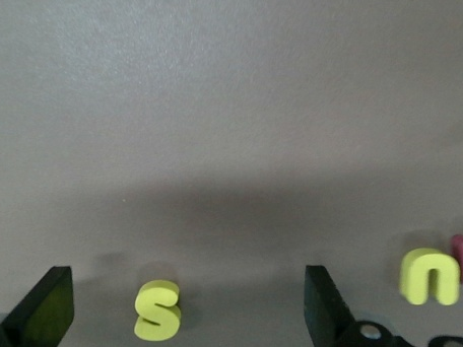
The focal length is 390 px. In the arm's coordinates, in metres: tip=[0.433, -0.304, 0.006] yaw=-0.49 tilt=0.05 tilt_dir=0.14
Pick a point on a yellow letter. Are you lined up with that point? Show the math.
Yellow letter: pixel (157, 324)
Spot straight below the gripper: (190, 260)
Offset right in the picture ≈ -0.014 m
Offset up in the picture ≈ -0.027 m
Picture right, in the arm's axes = (cos(yaw), sin(yaw)) = (cos(-0.49), sin(-0.49)) = (0.882, -0.471)
Picture up, in the arm's axes = (-sin(yaw), cos(yaw)) = (0.471, 0.882)
Move = offset right × picture right + offset up × picture up = -0.014 × (0.882, -0.471) + (-0.027) × (0.471, 0.882) = (-0.025, -0.017) m
New position = tip + move = (0.433, -0.304) + (-0.025, -0.017) = (0.408, -0.321) m
Length of the move = √((-0.025)² + (-0.017)²) = 0.030 m
Lined up (within 0.02 m)? 0.030 ≥ 0.02, so no
